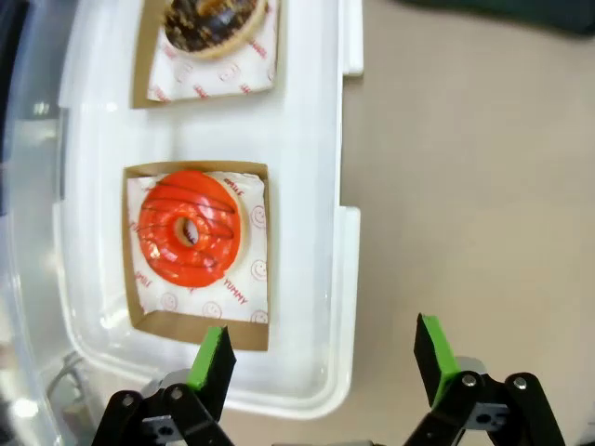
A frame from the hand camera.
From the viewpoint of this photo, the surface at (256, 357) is 28.2 centimetres away.
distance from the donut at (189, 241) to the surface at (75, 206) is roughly 15.7 centimetres
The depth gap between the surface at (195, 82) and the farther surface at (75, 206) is 4.1 centimetres.
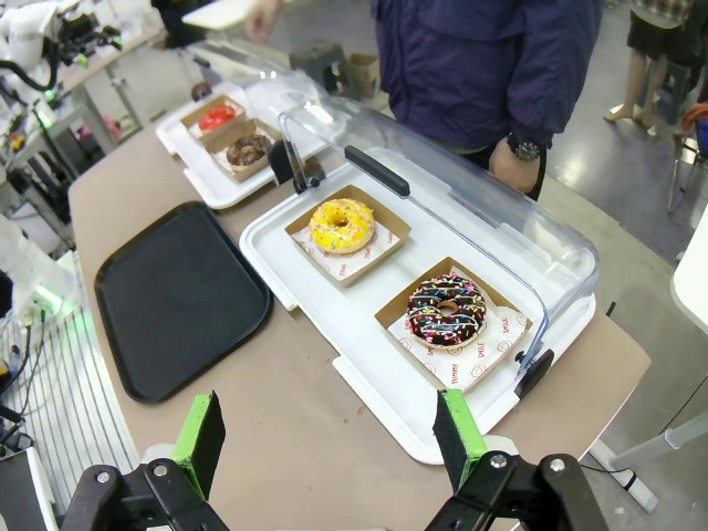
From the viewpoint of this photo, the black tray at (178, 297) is 59.5 centimetres away.
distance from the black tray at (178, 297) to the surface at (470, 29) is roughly 60.7 centimetres
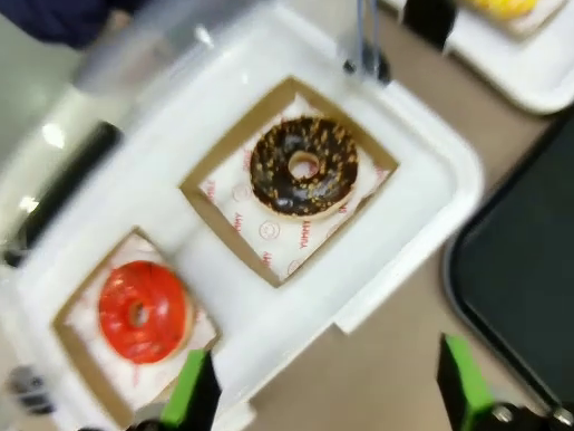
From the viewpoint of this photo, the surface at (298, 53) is 38.0 centimetres away.
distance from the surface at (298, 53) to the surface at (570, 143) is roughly 28.3 centimetres
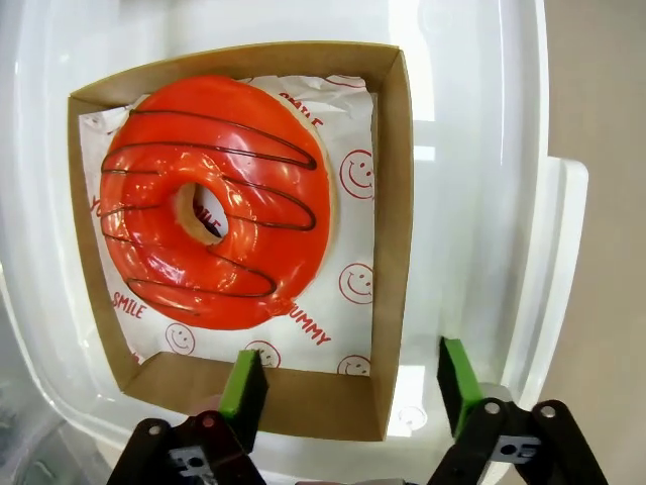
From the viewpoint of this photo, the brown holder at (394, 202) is 11.4 centimetres away.
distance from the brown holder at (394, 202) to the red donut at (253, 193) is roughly 4.4 centimetres
